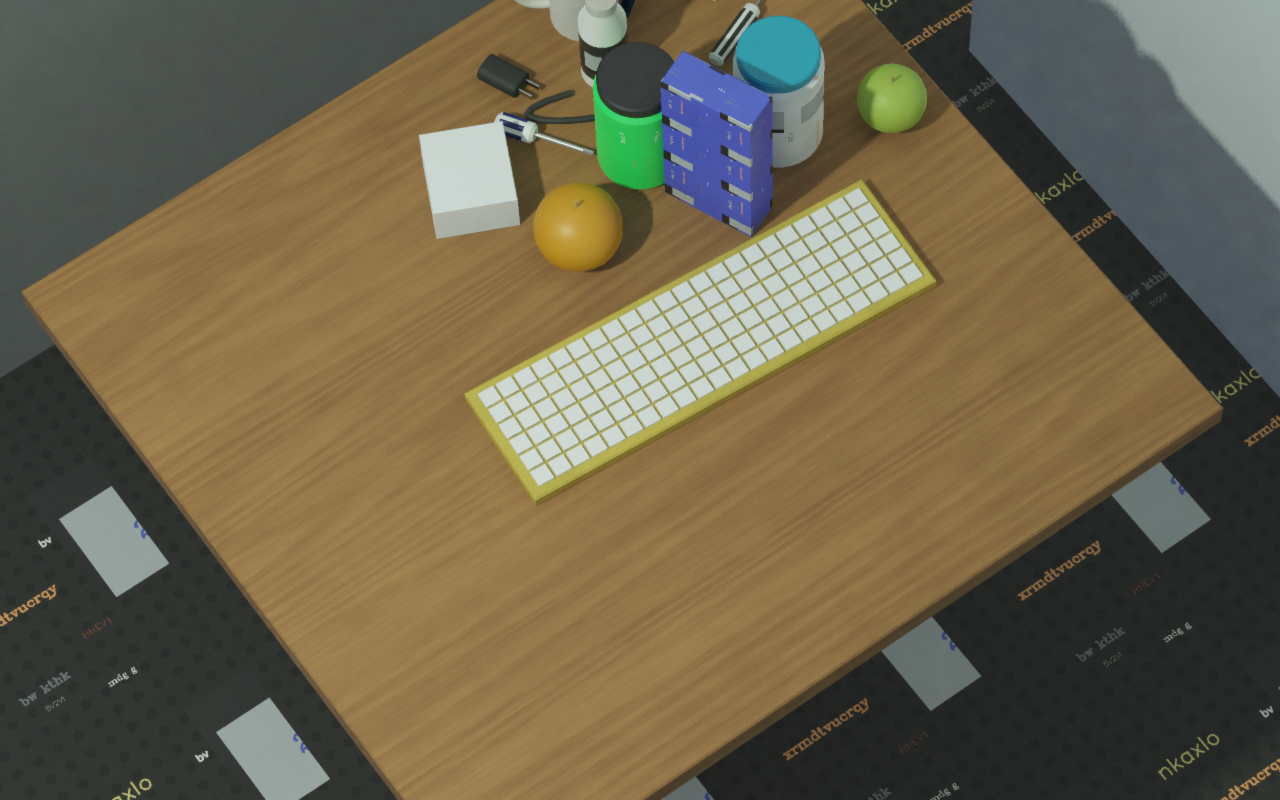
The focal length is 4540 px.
<question>Length of the keyboard?
[a] 0.21 m
[b] 0.43 m
[c] 0.90 m
[d] 1.86 m</question>
<answer>[b] 0.43 m</answer>
<question>Width across the jar seen at (x=631, y=114), please.
[a] 0.06 m
[b] 0.03 m</question>
<answer>[a] 0.06 m</answer>
<question>Can you tell how far the keyboard is from the camera?
[a] 8.37 m
[b] 4.20 m</question>
<answer>[b] 4.20 m</answer>
